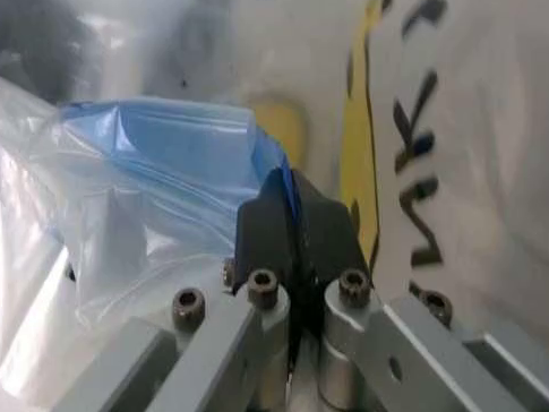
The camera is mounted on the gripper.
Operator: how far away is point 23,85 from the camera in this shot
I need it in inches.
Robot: 7.4
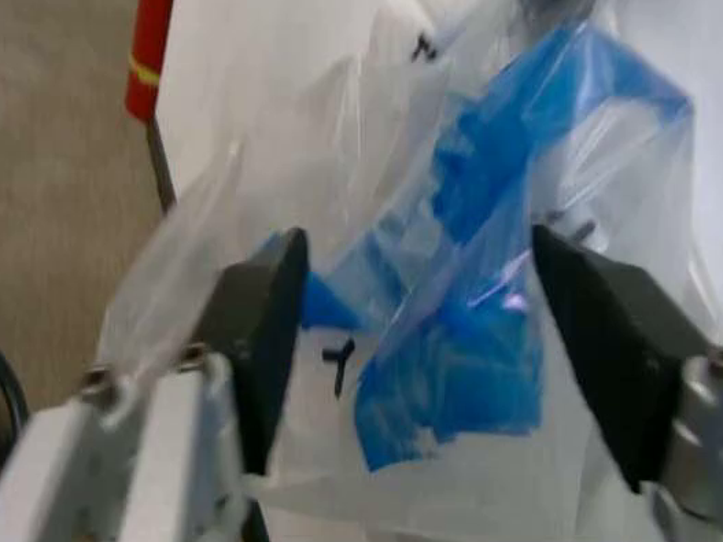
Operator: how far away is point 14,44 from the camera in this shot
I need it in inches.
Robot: 38.4
